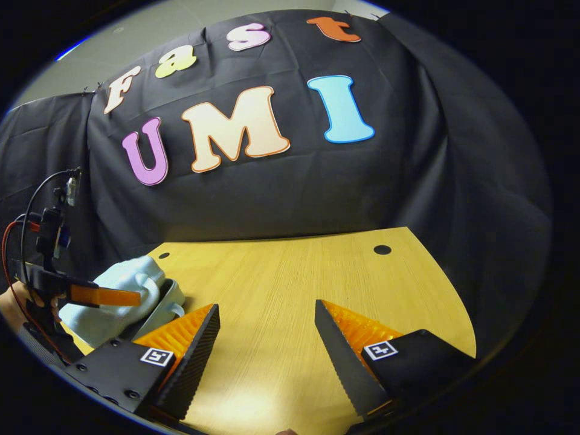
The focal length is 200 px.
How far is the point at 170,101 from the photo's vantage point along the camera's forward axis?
54.5 centimetres

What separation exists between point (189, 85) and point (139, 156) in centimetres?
41.5

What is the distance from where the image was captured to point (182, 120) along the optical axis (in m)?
0.574

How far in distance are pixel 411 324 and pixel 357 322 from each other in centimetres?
32.4

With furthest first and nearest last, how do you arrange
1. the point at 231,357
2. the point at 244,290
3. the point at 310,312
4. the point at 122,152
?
the point at 122,152 → the point at 244,290 → the point at 310,312 → the point at 231,357

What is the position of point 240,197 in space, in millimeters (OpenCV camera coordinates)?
(-176, -84, 678)

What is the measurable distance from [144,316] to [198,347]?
1.127ft

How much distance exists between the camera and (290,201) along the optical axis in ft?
2.212

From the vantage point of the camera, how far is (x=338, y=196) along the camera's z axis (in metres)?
0.656

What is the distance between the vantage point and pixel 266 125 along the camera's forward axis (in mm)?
585

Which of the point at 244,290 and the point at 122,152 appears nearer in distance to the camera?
the point at 244,290

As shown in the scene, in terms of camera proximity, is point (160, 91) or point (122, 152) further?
point (122, 152)

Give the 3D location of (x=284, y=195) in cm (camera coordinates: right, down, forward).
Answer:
(-1.9, -8.7, 66.8)

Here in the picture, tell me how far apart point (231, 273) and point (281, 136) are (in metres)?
0.529

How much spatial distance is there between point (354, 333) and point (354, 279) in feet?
1.338

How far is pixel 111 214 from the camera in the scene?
2.370ft

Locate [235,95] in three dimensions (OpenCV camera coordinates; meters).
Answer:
(-0.178, -0.503, 0.549)

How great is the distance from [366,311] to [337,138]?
0.574 meters

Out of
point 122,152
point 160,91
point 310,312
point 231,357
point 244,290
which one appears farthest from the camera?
point 122,152

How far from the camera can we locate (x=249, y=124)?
585 mm

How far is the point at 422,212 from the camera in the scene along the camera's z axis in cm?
67.3

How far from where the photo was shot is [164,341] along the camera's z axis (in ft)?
0.231
